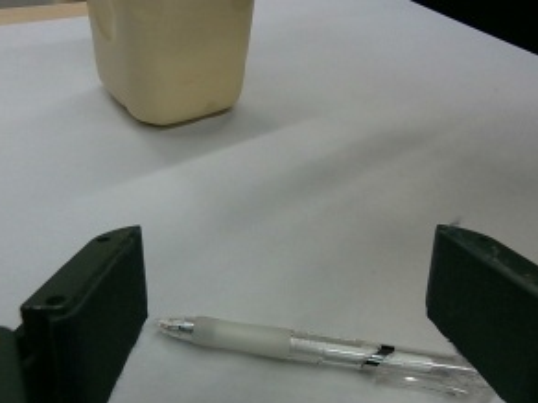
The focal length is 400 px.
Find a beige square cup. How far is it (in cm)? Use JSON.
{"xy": [170, 43], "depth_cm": 21.9}
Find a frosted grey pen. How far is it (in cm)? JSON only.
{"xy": [435, 372], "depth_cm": 16.1}
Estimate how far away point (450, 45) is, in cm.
46.7
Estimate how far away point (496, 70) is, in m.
0.430
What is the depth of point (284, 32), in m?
0.425
